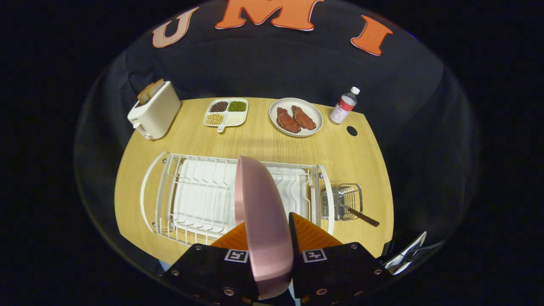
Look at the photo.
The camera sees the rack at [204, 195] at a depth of 0.309 metres.
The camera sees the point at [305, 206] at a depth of 0.326 metres.
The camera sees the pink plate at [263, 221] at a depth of 0.080 metres.
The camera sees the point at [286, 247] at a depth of 0.069 metres.
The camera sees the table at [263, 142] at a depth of 0.410 metres.
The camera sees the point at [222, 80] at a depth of 0.481 metres.
